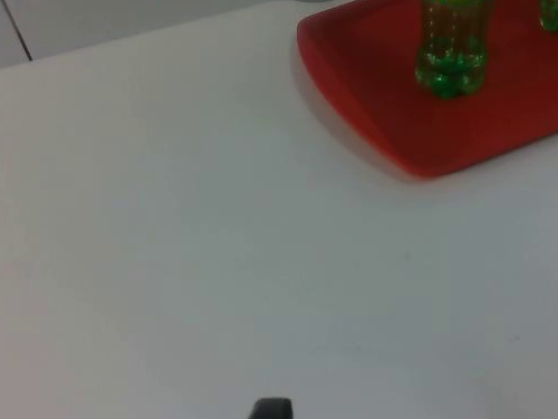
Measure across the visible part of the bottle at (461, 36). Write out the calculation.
Real size ≈ 5.3 cm
Edges: (422, 35), (485, 37)
Size in pixels = √((485 - 422)² + (37 - 35)²) = 63 px
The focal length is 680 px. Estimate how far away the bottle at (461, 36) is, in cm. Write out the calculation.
Depth = focal length · real size / size in pixels = 680 · 5.3 / 63 = 57.2 cm
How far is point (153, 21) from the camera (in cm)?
72.6
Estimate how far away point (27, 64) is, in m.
0.71
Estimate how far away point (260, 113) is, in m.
0.63
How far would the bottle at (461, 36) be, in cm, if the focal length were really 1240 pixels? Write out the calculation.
Depth = focal length · real size / size in pixels = 1240 · 5.3 / 63 = 104.3 cm
